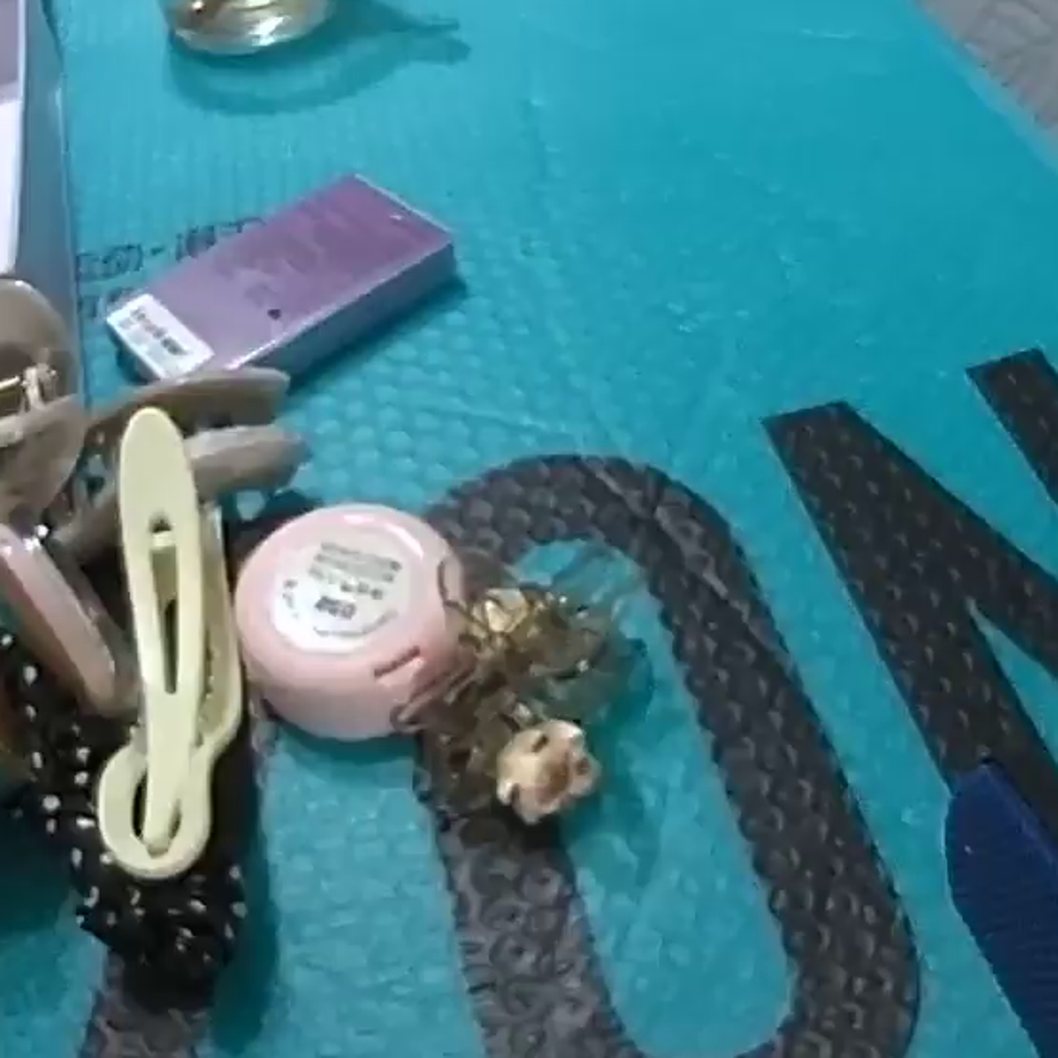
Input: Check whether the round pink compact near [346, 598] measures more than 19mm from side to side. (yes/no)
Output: yes
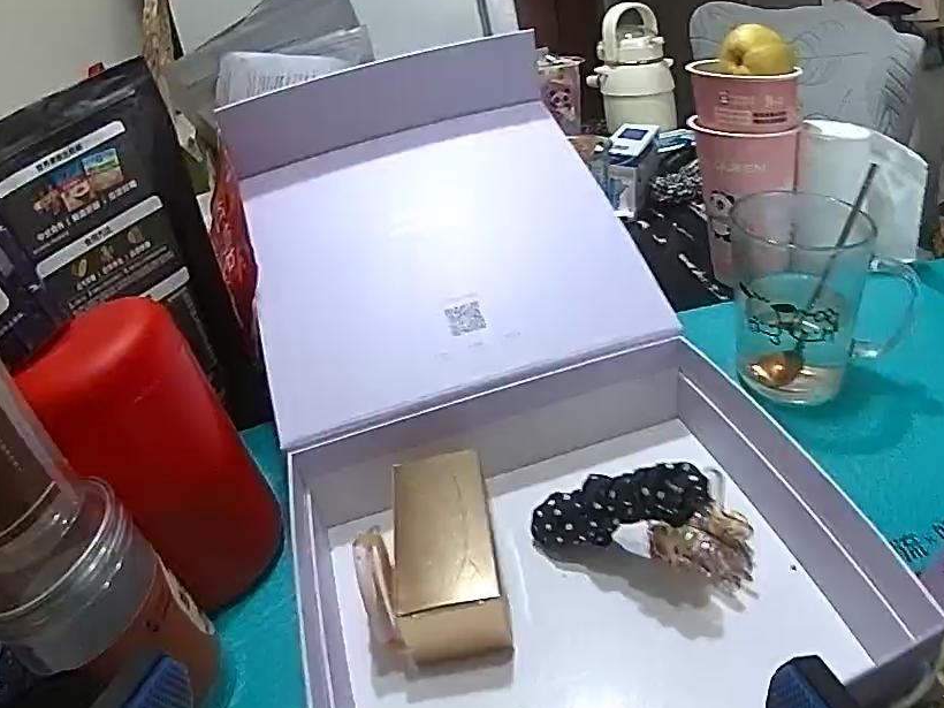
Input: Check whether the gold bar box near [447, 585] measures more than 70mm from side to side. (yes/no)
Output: no
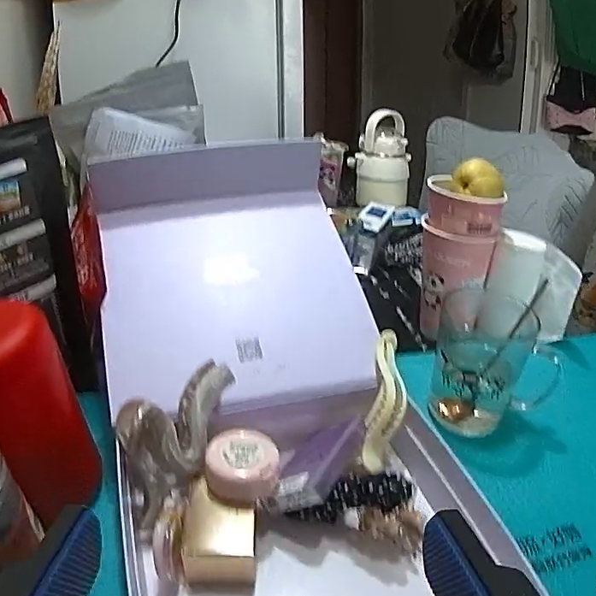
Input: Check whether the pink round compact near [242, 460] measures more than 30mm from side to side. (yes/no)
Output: yes
